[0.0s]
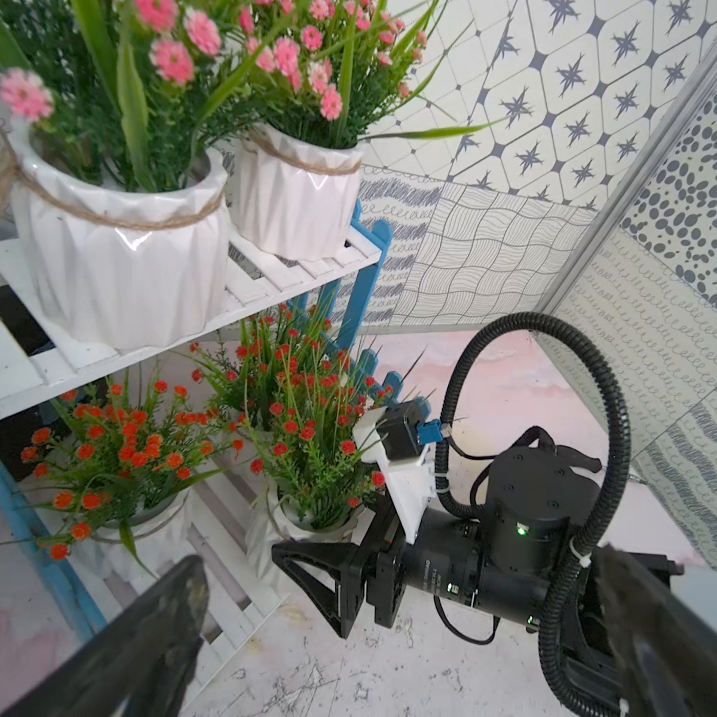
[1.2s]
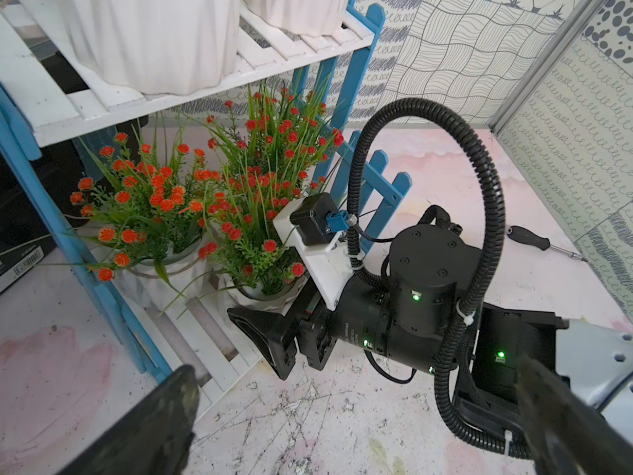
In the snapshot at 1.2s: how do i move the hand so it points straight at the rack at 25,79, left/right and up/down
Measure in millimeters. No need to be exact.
left by 163 mm / up by 64 mm
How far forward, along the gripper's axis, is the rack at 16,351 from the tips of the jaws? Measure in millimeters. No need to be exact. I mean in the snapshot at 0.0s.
approximately 100 mm
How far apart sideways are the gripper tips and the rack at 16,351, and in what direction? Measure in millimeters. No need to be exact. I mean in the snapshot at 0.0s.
left by 178 mm
